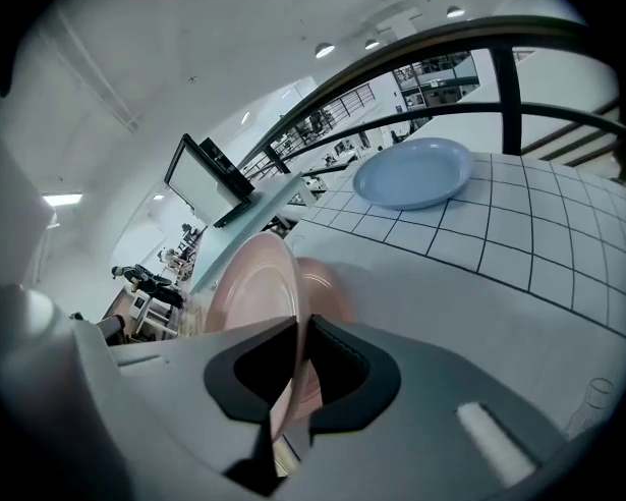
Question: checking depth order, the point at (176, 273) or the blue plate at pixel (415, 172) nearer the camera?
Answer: the blue plate at pixel (415, 172)

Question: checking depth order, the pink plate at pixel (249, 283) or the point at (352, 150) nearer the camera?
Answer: the pink plate at pixel (249, 283)

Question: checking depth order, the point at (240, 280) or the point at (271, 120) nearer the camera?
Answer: the point at (240, 280)

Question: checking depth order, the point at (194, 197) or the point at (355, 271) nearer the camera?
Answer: the point at (355, 271)

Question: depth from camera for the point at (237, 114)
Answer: 2740 mm

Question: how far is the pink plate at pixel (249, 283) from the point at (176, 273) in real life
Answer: 5953 mm

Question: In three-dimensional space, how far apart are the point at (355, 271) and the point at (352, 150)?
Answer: 6597 mm

